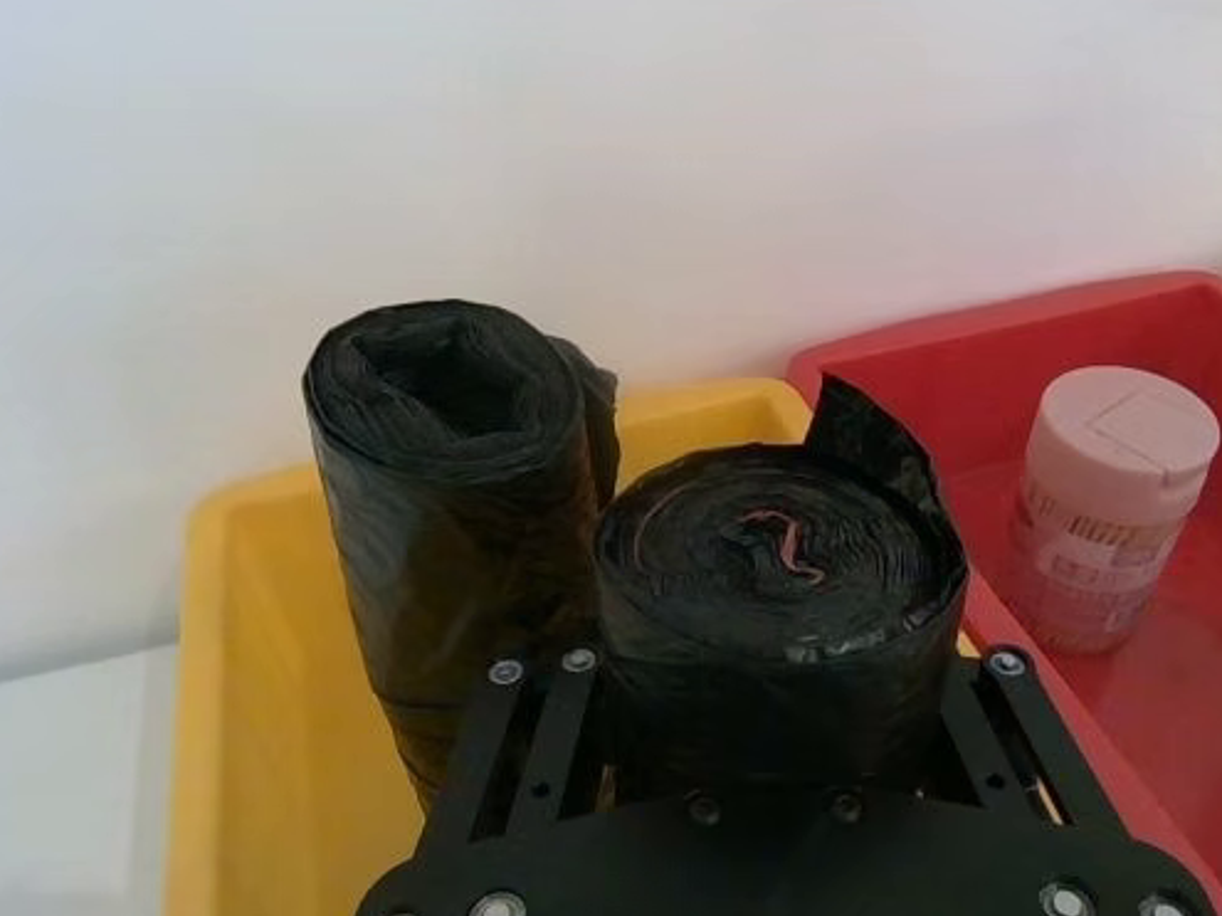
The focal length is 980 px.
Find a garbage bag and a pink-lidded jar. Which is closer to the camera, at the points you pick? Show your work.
Garbage bag: pixel (781, 583), depth ≈ 12.8 cm
Pink-lidded jar: pixel (1122, 448), depth ≈ 28.1 cm
Depths: 12.8 < 28.1
Closer to the camera: garbage bag
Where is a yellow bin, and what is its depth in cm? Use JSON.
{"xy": [292, 811], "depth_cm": 25.4}
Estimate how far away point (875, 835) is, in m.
0.12
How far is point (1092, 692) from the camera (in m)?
0.32
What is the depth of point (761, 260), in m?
0.31
